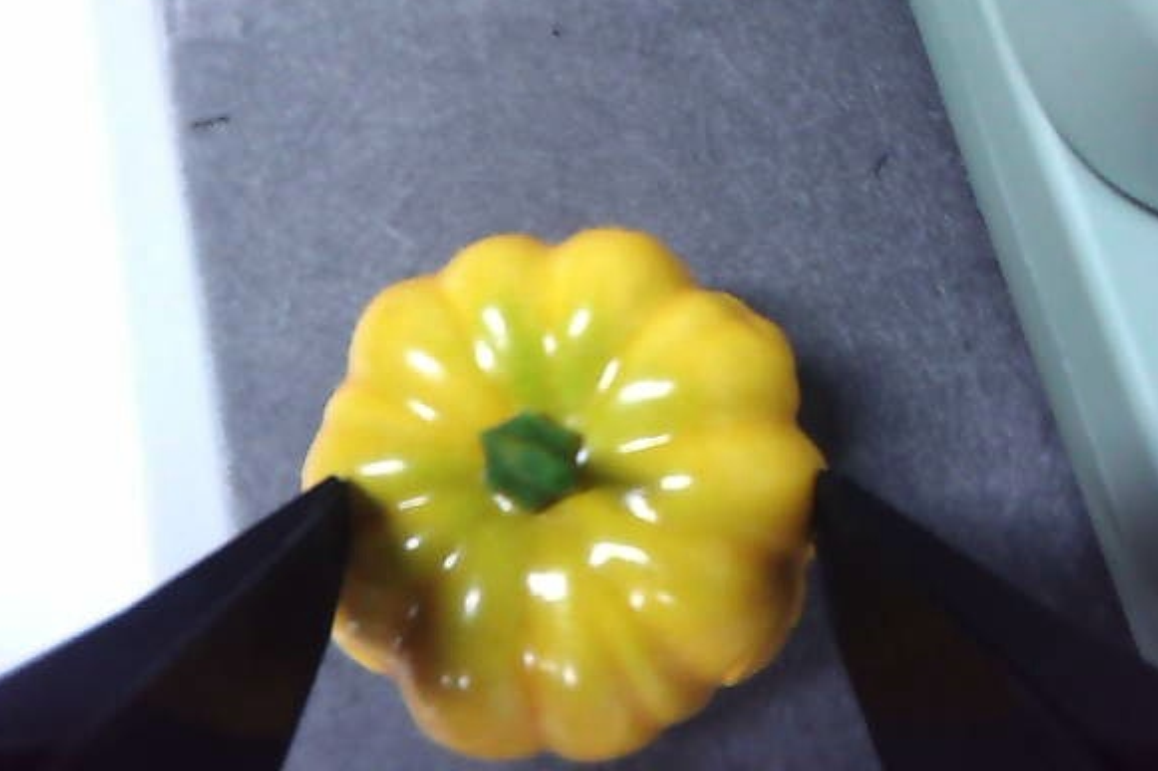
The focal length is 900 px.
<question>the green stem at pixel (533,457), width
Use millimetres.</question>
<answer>12mm</answer>
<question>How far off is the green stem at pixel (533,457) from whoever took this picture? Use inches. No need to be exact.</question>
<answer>4in</answer>
